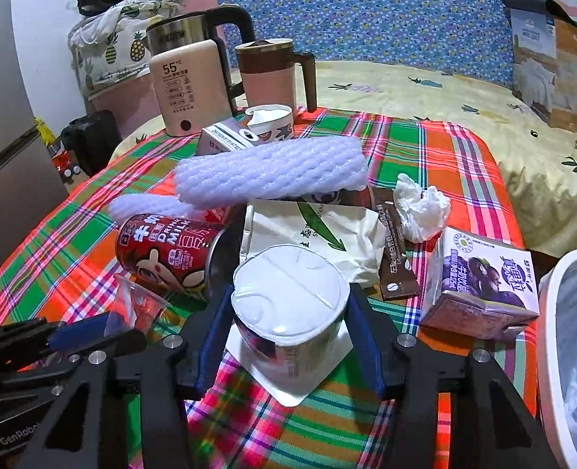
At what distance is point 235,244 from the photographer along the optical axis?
0.484 feet

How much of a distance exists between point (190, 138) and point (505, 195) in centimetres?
45.3

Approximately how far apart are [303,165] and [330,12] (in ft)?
4.491

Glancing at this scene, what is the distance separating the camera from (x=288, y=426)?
0.357 ft

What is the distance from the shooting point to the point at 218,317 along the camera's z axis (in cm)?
9.1

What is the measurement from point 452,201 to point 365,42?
1266mm

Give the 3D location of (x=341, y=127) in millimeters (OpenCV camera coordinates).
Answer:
(76, -151, 351)

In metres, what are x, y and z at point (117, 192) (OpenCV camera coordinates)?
(-0.225, -0.054, 0.295)

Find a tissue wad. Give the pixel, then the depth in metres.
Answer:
(422, 205), 0.168 metres

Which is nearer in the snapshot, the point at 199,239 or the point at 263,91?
the point at 199,239

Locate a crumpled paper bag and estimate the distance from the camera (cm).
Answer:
(319,236), 15.4 cm

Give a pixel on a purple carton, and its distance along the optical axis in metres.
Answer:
(487, 283), 0.112 metres

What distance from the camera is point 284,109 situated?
0.209 meters

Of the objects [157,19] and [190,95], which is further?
[157,19]

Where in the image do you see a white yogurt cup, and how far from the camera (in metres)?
(291, 305), 0.099 metres

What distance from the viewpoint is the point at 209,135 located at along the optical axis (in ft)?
0.569

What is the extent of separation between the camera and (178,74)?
34.0cm

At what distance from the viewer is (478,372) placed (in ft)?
0.182

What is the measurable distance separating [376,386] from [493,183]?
28.4cm

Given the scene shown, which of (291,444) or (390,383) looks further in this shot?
(291,444)

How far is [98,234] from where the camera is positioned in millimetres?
236

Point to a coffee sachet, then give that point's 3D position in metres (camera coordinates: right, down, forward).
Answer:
(396, 253), at (0.074, 0.013, 0.170)
